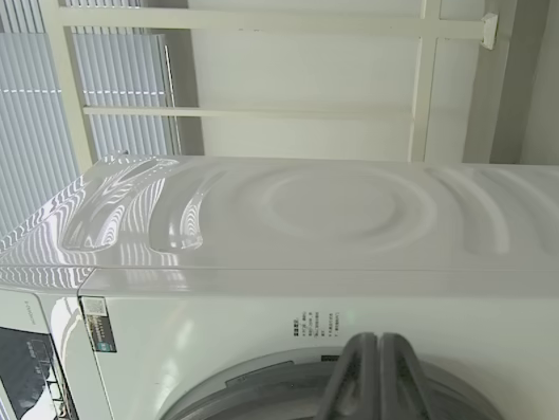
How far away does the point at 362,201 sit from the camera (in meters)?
0.657

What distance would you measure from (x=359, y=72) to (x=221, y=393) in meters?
0.875

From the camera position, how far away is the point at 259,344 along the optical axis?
502mm

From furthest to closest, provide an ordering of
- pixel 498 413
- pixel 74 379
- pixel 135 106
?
pixel 135 106 > pixel 74 379 > pixel 498 413

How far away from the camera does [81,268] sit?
0.545 metres

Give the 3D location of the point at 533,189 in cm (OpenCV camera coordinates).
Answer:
(34.9, -3.0, 67.5)

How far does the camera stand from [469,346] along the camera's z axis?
1.583 ft

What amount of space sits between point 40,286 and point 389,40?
0.905m

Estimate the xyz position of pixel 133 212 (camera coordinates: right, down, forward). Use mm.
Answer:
(-170, 4, 651)

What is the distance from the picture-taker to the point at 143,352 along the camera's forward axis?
20.39 inches

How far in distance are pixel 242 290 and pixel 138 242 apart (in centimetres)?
15.2

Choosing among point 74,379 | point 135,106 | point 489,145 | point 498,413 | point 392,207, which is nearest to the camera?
point 498,413

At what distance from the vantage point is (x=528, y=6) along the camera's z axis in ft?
3.398

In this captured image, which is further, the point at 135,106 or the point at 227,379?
the point at 135,106

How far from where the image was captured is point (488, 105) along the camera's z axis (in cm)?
113.7

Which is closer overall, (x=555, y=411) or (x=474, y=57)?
(x=555, y=411)

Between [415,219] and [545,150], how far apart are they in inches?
22.95

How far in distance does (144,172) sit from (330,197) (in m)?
0.270

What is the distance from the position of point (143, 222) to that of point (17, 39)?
994 mm

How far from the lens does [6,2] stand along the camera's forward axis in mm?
1364

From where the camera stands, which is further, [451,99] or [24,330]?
[451,99]

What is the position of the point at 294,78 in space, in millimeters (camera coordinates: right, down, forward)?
(38, -293, 1208)

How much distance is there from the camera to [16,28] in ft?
4.534
